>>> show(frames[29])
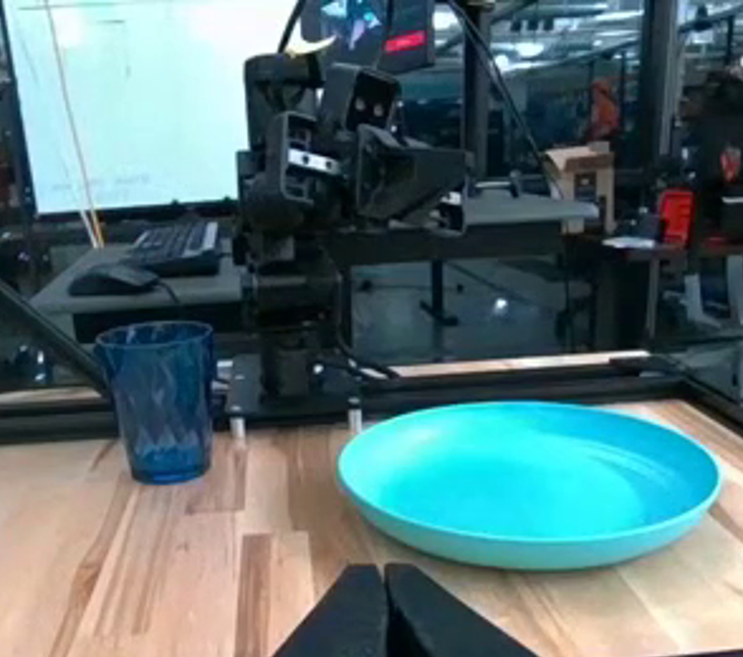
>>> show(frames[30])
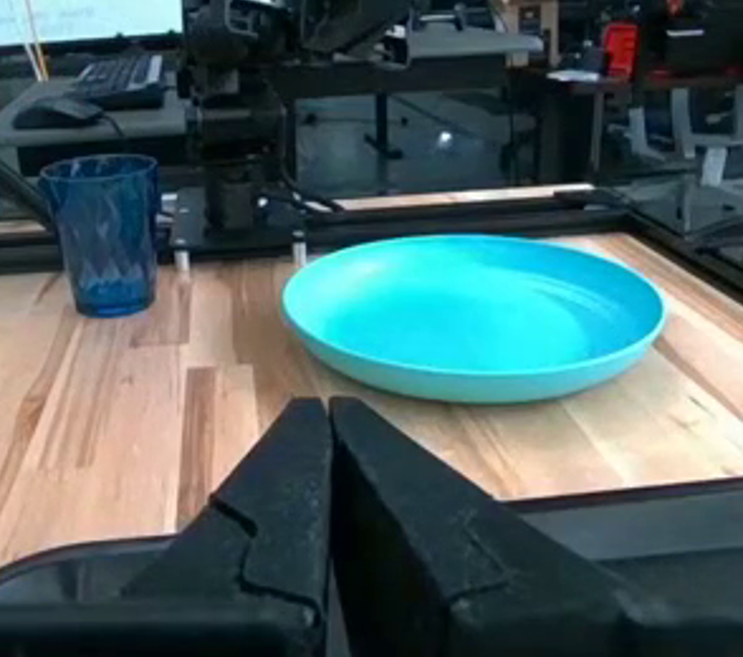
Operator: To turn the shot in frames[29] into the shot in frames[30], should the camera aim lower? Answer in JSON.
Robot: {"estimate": "yes"}
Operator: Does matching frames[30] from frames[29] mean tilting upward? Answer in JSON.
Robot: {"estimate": "no"}
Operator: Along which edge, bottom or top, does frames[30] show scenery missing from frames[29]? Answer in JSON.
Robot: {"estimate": "bottom"}
